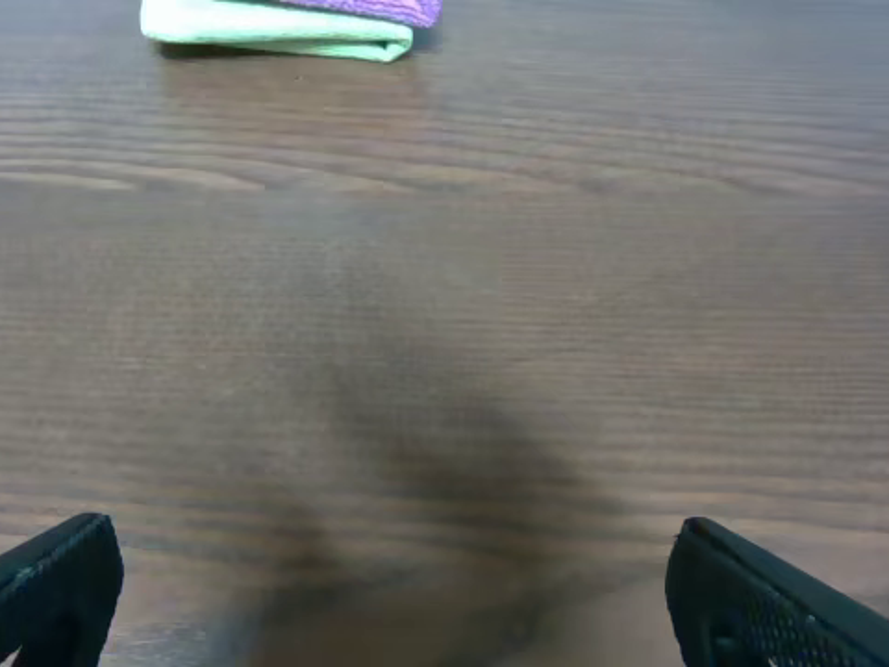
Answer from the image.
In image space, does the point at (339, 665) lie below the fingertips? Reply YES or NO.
YES
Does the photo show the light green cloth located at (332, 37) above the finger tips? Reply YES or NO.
YES
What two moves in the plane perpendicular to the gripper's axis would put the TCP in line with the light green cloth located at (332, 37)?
left by 33mm and up by 74mm
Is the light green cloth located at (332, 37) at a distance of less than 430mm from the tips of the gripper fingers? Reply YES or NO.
YES
